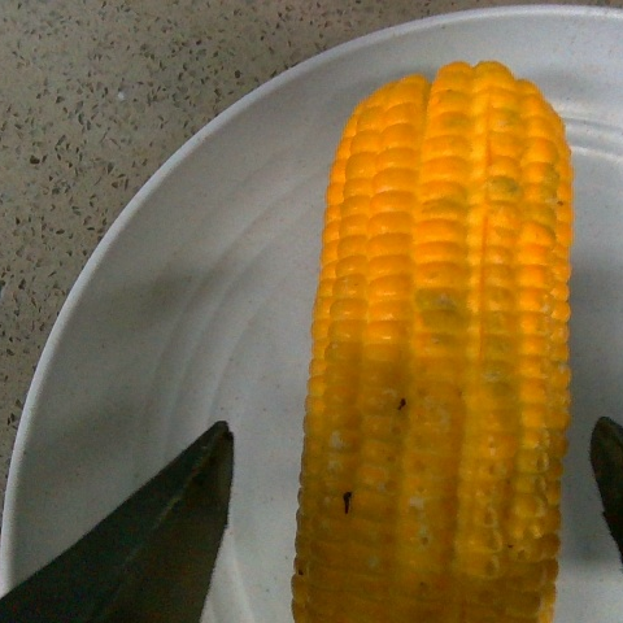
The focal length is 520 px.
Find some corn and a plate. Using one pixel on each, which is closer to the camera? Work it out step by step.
Corn: pixel (439, 399), depth ~ 8.4 cm
Plate: pixel (179, 336), depth ~ 12.4 cm
Compare the depths: 8.4 < 12.4
Closer: corn
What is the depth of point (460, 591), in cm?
7.9
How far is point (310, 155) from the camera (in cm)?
12.6
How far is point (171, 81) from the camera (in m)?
0.156
